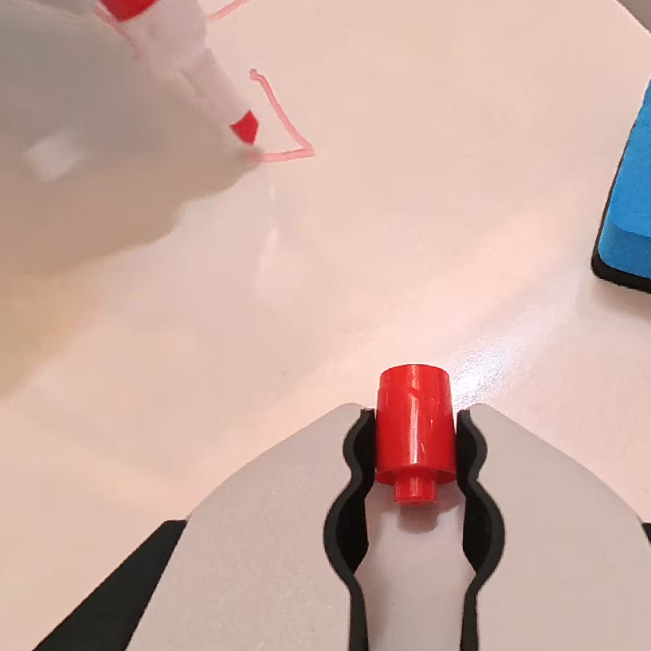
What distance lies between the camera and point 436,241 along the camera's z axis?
0.550 feet

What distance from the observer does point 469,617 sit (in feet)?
0.24

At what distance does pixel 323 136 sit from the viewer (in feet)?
0.62

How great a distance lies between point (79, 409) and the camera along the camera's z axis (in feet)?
0.55

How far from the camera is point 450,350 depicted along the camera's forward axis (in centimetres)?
15.4

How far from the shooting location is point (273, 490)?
0.10 metres

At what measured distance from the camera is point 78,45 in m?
0.22

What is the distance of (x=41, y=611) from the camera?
14.5cm
